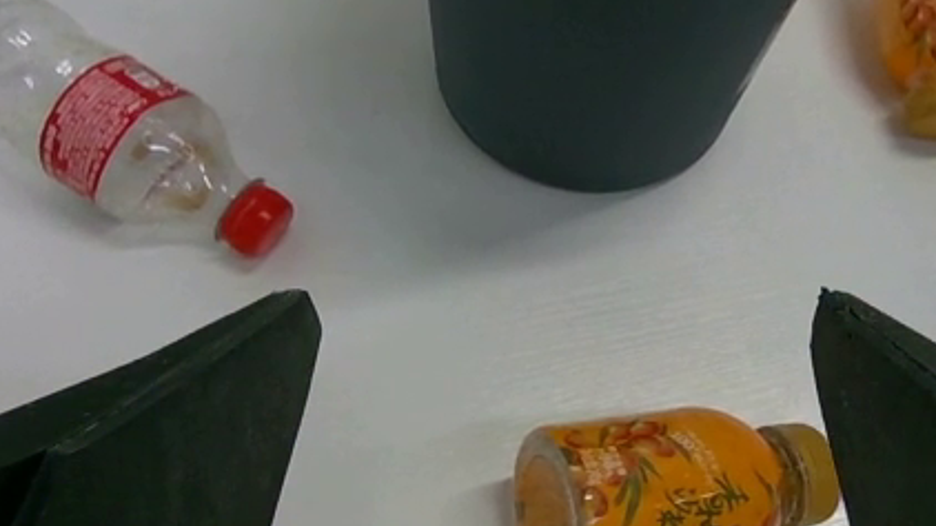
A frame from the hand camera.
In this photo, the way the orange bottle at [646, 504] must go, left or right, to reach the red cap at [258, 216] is left.
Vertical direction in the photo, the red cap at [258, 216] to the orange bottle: down.
